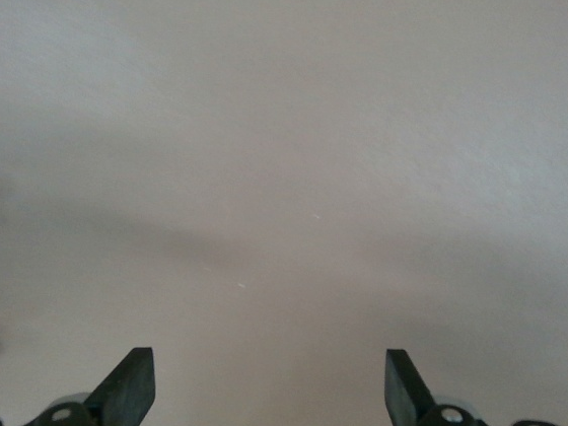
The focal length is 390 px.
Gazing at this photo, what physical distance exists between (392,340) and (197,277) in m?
0.199

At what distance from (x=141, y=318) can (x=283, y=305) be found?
0.136m

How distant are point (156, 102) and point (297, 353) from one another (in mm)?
267

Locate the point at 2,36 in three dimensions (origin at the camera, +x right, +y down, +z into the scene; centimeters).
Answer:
(-23.4, -14.7, 33.5)

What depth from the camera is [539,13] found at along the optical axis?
336mm

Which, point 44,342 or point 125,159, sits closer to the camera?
point 125,159

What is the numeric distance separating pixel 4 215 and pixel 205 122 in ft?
0.661

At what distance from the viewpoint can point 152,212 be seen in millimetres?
360

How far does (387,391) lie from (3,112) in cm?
37.8

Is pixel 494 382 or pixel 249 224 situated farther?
pixel 494 382

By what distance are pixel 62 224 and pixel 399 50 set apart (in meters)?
0.338

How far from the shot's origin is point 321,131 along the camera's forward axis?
1.147ft

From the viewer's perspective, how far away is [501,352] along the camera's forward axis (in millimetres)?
386

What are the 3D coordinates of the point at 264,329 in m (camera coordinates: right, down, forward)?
(-0.019, 0.113, 0.379)

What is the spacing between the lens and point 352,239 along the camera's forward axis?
36.6 cm

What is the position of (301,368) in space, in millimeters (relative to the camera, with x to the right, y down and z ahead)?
(18, 155, 386)

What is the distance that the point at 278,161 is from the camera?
35.3cm

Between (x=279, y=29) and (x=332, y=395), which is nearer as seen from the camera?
(x=279, y=29)

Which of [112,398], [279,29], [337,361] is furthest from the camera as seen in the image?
[337,361]

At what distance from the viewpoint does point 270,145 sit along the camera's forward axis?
35.1cm

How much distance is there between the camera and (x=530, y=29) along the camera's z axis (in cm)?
33.8

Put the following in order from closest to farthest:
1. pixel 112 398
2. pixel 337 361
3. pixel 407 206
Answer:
pixel 112 398, pixel 407 206, pixel 337 361

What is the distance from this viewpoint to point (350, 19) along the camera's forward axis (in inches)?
13.20
